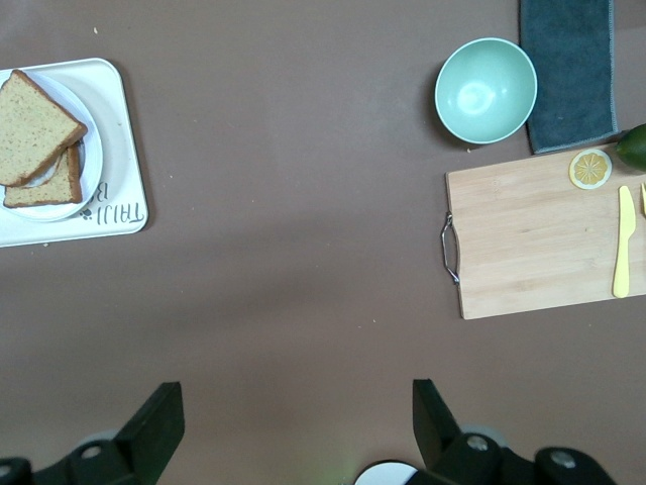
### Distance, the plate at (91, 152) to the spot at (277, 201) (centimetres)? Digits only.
30.2

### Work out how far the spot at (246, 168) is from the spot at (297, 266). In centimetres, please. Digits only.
17.2

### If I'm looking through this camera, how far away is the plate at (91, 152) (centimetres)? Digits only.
60.8

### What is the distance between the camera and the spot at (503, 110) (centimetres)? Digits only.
54.6

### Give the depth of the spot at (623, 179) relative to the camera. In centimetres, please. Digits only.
56.5

